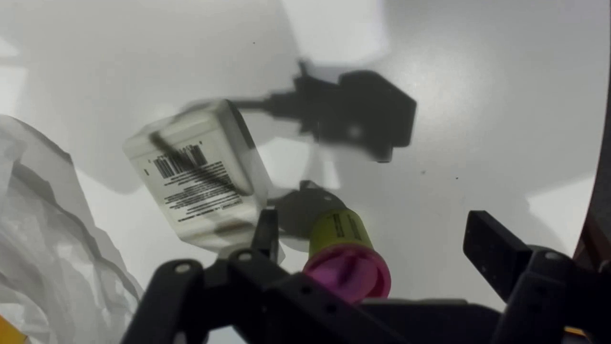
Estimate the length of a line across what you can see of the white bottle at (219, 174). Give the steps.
True size ≈ 6.7 cm
Opposite edges: (157, 203), (259, 156)
Size in the image = √((259 - 157)² + (203 - 156)²) = 112 px
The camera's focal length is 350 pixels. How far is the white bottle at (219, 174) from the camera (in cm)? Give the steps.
Depth = focal length · true size / size in the image = 350 · 6.7 / 112 = 20.9 cm
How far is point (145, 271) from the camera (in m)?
0.267
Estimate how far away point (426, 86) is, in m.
0.206
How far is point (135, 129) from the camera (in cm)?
21.6
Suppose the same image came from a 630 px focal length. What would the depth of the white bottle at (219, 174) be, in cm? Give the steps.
Depth = focal length · true size / size in the image = 630 · 6.7 / 112 = 37.7 cm
